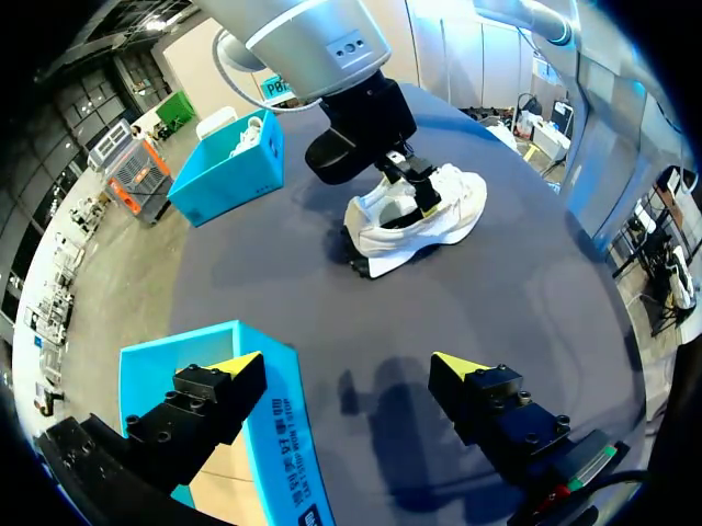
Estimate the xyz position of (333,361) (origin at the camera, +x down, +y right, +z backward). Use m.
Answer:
(0.132, -0.021, -0.313)

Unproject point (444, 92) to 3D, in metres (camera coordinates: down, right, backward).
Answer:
(-1.828, 0.995, -1.735)

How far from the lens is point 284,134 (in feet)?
2.46

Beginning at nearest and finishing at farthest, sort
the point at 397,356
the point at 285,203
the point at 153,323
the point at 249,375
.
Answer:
the point at 249,375 < the point at 397,356 < the point at 285,203 < the point at 153,323

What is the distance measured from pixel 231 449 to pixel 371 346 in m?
0.29

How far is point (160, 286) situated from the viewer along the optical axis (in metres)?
1.65

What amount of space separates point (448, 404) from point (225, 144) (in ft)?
3.13

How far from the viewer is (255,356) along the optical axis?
10.0cm

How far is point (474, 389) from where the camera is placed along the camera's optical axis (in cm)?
6.5

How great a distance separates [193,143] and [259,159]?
4991mm

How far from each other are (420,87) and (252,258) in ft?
7.73

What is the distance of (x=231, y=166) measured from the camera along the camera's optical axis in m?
0.46

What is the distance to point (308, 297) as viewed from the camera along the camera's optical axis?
0.38 meters

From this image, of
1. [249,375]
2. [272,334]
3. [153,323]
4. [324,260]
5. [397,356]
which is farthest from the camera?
[153,323]

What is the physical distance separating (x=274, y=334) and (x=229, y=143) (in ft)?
2.46

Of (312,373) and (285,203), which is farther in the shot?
(285,203)

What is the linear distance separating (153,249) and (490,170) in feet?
10.22

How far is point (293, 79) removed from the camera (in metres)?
0.13

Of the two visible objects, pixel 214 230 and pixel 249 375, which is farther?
pixel 214 230

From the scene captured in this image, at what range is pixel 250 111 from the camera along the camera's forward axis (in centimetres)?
195.6

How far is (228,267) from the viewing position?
1.485ft

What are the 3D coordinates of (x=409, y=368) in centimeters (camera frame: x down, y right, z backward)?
(13.5, 8.2, -28.5)

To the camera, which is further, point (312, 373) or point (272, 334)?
point (272, 334)
